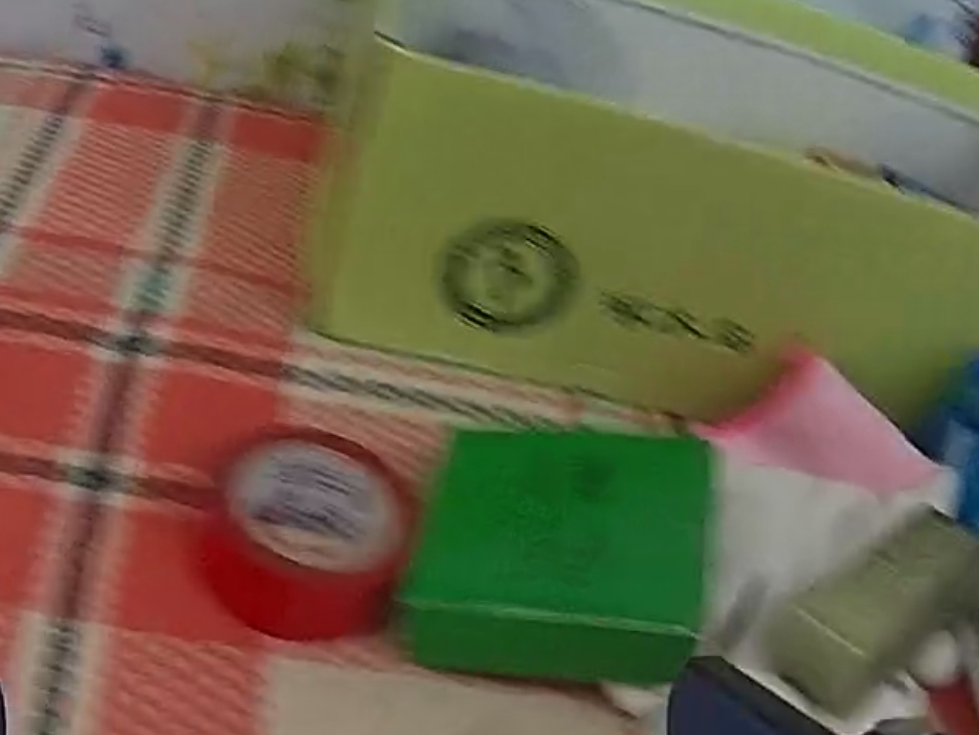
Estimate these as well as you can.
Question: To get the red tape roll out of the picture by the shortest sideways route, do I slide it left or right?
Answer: left

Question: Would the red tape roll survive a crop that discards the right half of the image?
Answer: yes

